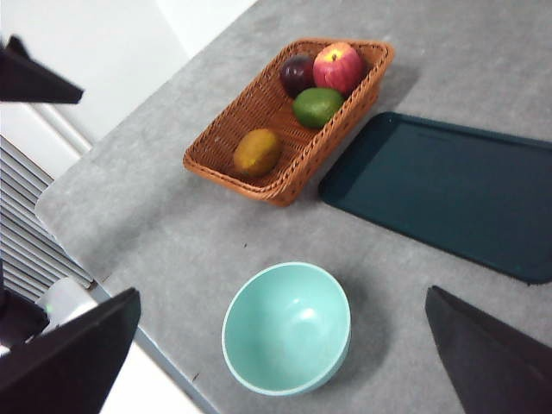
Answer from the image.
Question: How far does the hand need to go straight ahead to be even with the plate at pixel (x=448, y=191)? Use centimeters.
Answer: 29.6 centimeters

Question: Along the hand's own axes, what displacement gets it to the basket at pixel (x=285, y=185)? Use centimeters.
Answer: 0.2 centimeters to the right, 6.5 centimeters down, 31.6 centimeters forward

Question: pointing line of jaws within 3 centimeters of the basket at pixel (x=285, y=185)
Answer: No

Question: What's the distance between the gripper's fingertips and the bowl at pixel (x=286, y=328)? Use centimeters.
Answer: 28.4 centimeters

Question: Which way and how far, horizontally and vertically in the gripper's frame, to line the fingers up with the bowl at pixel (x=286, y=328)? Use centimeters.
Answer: 0.3 centimeters to the right, 18.4 centimeters down

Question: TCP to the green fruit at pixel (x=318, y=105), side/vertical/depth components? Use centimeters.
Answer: 4.6 centimeters to the right, 1.1 centimeters up, 41.5 centimeters forward

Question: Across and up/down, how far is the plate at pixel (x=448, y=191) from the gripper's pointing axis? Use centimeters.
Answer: 18.0 centimeters to the right, 6.6 centimeters down

